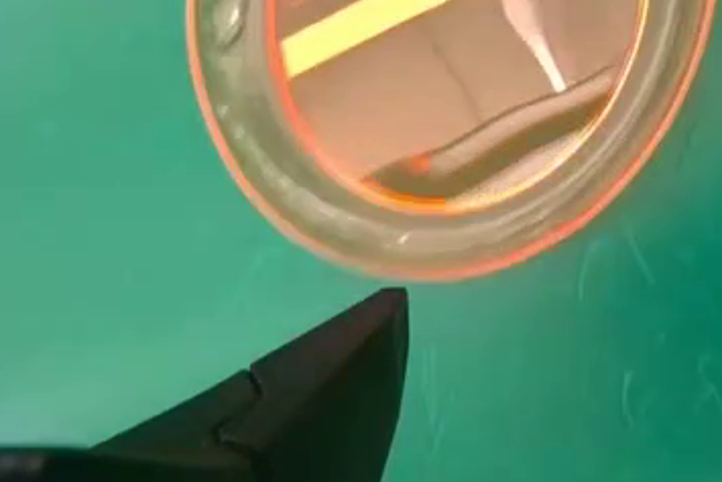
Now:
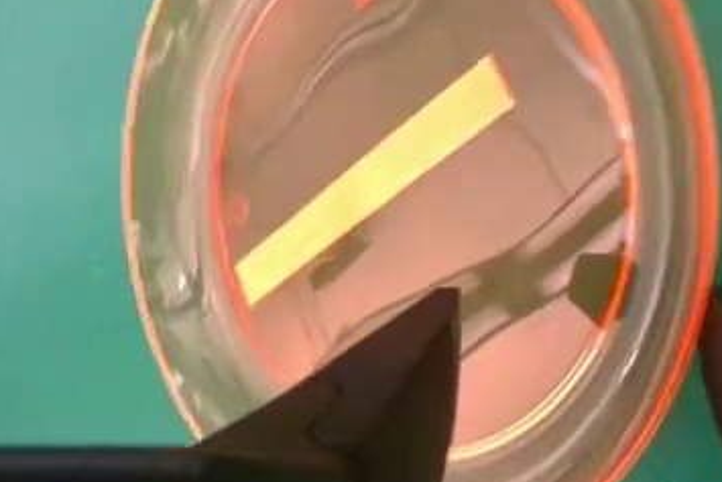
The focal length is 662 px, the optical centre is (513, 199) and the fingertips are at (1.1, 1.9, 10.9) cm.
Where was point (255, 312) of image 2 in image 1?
[292, 84]
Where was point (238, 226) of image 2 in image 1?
[290, 7]
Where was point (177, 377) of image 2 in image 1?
[219, 106]
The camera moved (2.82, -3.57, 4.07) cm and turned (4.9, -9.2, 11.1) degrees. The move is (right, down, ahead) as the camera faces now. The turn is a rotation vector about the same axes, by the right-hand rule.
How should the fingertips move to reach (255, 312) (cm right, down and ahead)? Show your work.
Same point in image 1: (292, 84)
Lens distortion: small
With the camera's turn undone = (292, 84) rotated by (-4.9, 9.2, -11.1) degrees = (394, 177)
Parallax in x = 394 - 255 = 139 px
Pixels from centre = 394 - 513 = -119 px
Depth = (focal length * move right - pixels from centre * move ahead) / parallax = (662 * 2.82 - (-119) * 4.07) / 139 = (1866.84 - (-484.33)) / 139 = 2351.17 / 139 = 16.9 cm
Right of the camera = (x - centre x) * depth / focal length = (255 - 513) * 16.9 / 662 = -6.6 cm
Down from the camera = (y - centre y) * depth / focal length = (312 - 199) * 16.9 / 662 = 2.9 cm
From the fingertips = (right, down, depth) - fingertips = (-6.6, 2.9, 16.9) - (1.1, 1.9, 10.9) = (-7.7, 1.0, 6.0) cm
Between the fingers? no
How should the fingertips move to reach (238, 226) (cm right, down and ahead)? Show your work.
Same point in image 1: (290, 7)
Lens distortion: small
With the camera's turn undone = (290, 7) rotated by (-4.9, 9.2, -11.1) degrees = (380, 107)
Parallax in x = 380 - 238 = 142 px
Pixels from centre = 380 - 513 = -133 px
Depth = (focal length * move right - pixels from centre * move ahead) / parallax = (662 * 2.82 - (-133) * 4.07) / 142 = (1866.84 - (-541.31)) / 142 = 2408.15 / 142 = 17.0 cm
Right of the camera = (x - centre x) * depth / focal length = (238 - 513) * 17.0 / 662 = -7.1 cm
Down from the camera = (y - centre y) * depth / focal length = (226 - 199) * 17.0 / 662 = 0.7 cm
From the fingertips = (right, down, depth) - fingertips = (-7.1, 0.7, 17.0) - (1.1, 1.9, 10.9) = (-8.2, -1.2, 6.1) cm
Between the fingers? no
